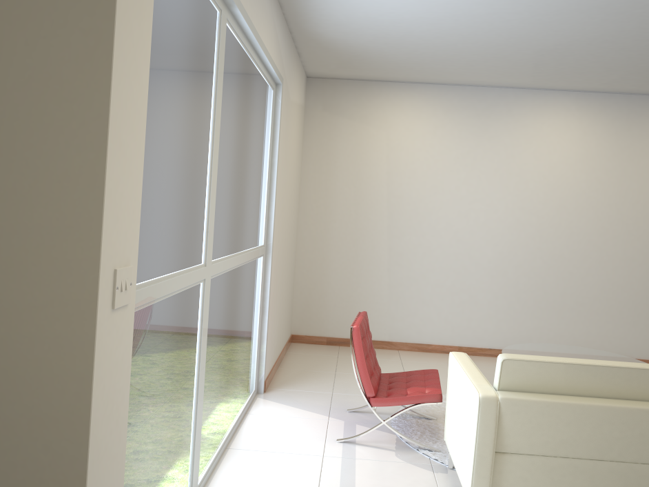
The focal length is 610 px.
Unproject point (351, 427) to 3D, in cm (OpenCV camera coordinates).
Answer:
(20, 136, 460)

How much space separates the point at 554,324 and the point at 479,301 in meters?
0.92

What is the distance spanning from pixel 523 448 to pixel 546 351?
294 centimetres

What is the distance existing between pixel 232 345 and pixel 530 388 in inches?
76.4

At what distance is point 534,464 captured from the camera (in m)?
3.07

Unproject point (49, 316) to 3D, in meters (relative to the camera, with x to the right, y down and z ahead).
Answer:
(-0.68, 0.18, 1.52)

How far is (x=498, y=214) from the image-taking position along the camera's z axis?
7.19m

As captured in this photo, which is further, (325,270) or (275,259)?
(325,270)

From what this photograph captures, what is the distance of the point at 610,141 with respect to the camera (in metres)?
7.08

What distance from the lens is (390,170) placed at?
23.7ft

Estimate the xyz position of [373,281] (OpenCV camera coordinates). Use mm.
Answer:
(589, 454, 7310)

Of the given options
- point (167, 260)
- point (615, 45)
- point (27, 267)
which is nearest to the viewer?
point (27, 267)

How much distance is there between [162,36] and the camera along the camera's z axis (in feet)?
7.51

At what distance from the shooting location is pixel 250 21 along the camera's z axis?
11.8 ft

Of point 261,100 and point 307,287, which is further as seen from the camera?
point 307,287

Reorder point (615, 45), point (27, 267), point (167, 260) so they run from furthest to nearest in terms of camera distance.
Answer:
point (615, 45), point (167, 260), point (27, 267)

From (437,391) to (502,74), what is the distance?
12.5 feet

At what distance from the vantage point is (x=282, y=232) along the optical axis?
19.2 feet

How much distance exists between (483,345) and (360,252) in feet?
5.97

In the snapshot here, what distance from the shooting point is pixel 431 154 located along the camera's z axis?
720cm

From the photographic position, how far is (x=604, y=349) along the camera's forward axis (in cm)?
720

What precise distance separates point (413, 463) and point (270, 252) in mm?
2087

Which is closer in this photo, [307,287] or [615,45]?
[615,45]
